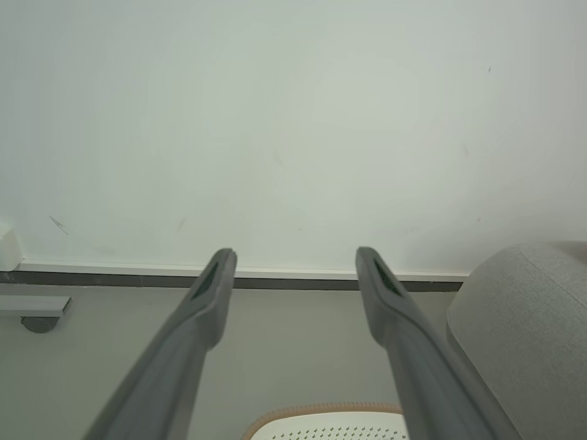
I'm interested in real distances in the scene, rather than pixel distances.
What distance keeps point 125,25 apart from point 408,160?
1.971 feet

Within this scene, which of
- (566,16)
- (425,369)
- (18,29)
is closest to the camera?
(425,369)

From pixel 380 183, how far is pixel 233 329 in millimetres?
481

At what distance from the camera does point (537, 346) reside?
17.53 inches

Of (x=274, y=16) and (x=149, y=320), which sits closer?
(x=274, y=16)

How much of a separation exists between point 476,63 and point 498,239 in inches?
19.39

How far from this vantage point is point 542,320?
44.8 centimetres

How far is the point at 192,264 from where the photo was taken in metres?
0.75

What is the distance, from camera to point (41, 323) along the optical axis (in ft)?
1.91

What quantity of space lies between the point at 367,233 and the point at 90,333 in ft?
2.23

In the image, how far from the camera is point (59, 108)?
21.09 inches

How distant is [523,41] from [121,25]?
2.429 feet

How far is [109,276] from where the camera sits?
2.366 ft

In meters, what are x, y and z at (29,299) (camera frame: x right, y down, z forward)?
(-0.538, 0.161, 0.576)

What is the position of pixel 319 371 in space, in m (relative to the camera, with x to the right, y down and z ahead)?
(0.055, 0.323, 0.619)

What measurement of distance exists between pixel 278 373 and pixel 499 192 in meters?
0.69

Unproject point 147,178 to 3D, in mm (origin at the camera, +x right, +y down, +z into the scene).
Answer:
(-305, -88, 622)

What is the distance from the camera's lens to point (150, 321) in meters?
0.66

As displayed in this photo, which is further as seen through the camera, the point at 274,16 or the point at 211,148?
the point at 211,148

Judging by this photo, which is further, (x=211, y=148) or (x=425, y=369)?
(x=211, y=148)

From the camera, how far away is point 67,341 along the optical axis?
1.933 ft

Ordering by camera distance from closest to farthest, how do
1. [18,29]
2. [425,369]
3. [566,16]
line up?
[425,369], [18,29], [566,16]

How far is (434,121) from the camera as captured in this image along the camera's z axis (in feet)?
2.11
